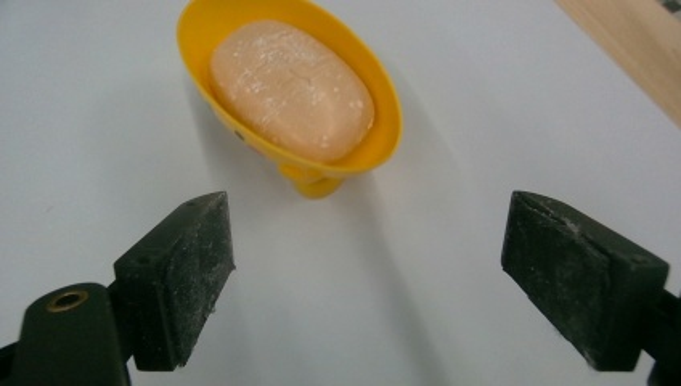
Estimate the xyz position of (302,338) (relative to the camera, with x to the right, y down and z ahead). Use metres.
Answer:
(-0.017, 0.068, 0.162)

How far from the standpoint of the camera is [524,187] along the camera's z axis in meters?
0.19

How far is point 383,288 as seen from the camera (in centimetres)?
17.0

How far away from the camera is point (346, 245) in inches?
7.04

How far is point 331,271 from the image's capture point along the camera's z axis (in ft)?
0.57

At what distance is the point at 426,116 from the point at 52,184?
0.717 ft

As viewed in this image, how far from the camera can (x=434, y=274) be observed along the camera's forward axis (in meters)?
0.17

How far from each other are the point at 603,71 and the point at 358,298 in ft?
0.70

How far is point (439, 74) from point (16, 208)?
0.842 ft

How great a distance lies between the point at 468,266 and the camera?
174 millimetres

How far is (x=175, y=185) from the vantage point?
19.4cm

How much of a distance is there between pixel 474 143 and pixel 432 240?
65 millimetres

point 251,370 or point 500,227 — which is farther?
point 500,227

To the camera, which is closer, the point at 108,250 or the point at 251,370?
the point at 251,370

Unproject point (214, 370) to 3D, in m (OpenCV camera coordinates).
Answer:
(-0.057, 0.080, 0.157)

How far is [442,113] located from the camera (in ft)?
0.69

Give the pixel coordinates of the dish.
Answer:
(378, 148)

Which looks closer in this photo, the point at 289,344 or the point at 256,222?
the point at 289,344
